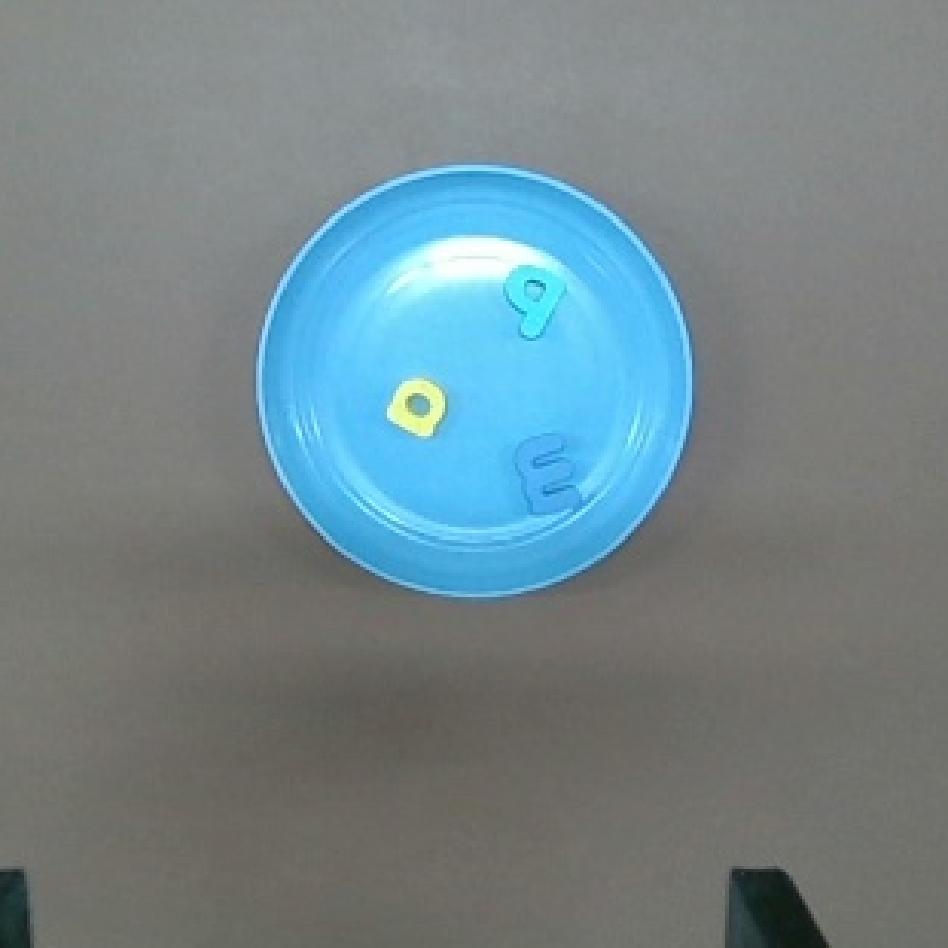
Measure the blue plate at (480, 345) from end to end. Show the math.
True size ≈ 19.9 cm
Edges: (257, 381), (690, 381)
Size in the image = 690 - 257 = 433 px
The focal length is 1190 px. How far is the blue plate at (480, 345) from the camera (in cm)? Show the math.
Depth = focal length × true size / size in the image = 1190 × 19.9 / 433 = 54.7 cm
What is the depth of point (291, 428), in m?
0.55
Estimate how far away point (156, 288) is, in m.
0.56
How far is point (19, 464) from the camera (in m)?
0.57
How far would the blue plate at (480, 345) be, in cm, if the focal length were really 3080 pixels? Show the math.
Depth = focal length × true size / size in the image = 3080 × 19.9 / 433 = 141.6 cm
